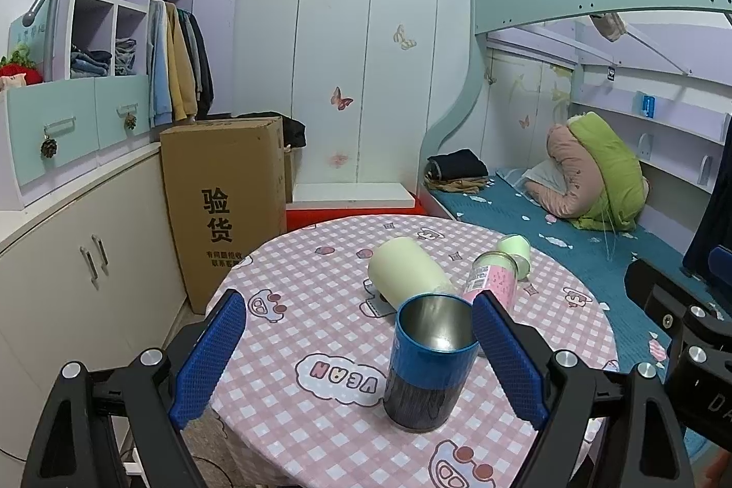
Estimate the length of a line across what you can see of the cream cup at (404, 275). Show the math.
Actual size ≈ 7.9 cm
Opposite edges: (378, 291), (434, 259)
Size in pixels = √((434 - 378)² + (291 - 259)²) = 64 px
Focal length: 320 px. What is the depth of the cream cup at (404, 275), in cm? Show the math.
Distance = focal length · actual size / size in pixels = 320 · 7.9 / 64 = 39.5 cm
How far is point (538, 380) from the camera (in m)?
0.064
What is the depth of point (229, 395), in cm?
25.1
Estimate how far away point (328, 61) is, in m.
1.647
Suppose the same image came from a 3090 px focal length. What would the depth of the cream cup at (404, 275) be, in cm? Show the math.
Distance = focal length · actual size / size in pixels = 3090 · 7.9 / 64 = 381.4 cm
